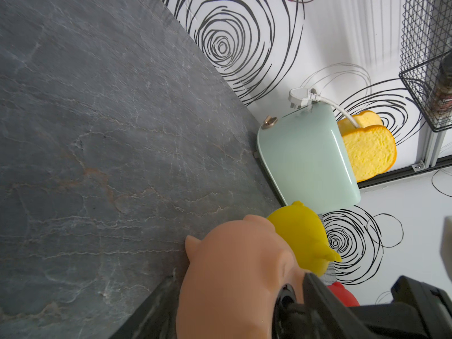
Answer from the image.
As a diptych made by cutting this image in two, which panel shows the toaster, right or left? right
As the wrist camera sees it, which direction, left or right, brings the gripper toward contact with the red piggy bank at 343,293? right
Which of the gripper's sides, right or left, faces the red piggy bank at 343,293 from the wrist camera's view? right
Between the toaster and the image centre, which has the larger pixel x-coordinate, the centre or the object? the object
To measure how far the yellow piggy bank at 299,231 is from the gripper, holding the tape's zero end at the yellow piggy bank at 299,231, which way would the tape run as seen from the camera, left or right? left
